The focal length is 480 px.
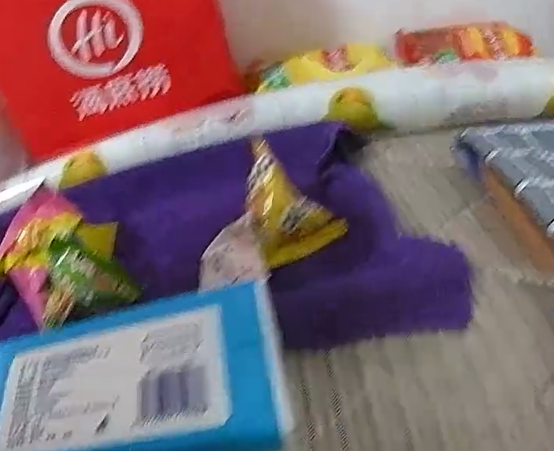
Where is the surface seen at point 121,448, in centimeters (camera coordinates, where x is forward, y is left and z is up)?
(17.0, 6.2, -8.8)

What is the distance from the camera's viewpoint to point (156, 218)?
0.399m

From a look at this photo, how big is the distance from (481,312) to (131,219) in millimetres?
290

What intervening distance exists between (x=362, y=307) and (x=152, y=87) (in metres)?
0.304

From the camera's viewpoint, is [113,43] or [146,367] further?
[113,43]

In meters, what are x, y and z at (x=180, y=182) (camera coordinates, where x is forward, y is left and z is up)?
(0.415, 0.083, 0.038)

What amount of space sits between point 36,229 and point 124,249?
0.080m

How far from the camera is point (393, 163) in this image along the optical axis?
0.419 m

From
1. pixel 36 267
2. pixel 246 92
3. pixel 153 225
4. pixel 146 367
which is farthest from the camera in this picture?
pixel 246 92

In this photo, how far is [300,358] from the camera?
0.868 ft

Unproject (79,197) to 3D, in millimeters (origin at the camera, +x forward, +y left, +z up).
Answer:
(414, 177, 32)

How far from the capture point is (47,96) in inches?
16.81

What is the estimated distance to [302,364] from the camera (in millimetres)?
261

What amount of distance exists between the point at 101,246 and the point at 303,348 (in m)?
0.173

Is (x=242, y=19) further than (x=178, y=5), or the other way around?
(x=242, y=19)

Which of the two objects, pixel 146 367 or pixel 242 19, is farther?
pixel 242 19

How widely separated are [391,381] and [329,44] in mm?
438

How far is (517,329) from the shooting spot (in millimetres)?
256

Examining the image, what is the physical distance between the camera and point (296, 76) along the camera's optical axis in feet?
1.601

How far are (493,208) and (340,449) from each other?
0.228m

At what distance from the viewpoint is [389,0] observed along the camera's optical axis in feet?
1.751

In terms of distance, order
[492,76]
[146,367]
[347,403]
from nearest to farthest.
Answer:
[146,367] → [347,403] → [492,76]

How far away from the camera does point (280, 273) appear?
31.6cm
